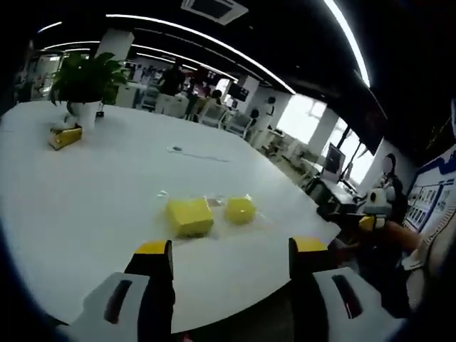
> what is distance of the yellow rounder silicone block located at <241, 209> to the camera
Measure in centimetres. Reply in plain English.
Looking through the camera, the yellow rounder silicone block located at <241, 209> is about 38.6 centimetres away.
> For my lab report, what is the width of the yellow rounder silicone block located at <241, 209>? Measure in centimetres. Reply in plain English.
The breadth of the yellow rounder silicone block located at <241, 209> is about 8.2 centimetres.
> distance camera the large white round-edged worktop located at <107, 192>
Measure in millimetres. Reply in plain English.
The large white round-edged worktop located at <107, 192> has a depth from the camera of 260 millimetres.
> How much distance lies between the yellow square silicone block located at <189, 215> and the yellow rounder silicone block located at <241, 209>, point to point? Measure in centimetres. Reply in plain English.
In the real scene, the yellow square silicone block located at <189, 215> and the yellow rounder silicone block located at <241, 209> are separated by 14.9 centimetres, point to point.
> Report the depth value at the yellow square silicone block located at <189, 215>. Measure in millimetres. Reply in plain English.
Seen from the camera, the yellow square silicone block located at <189, 215> lies at a depth of 285 millimetres.
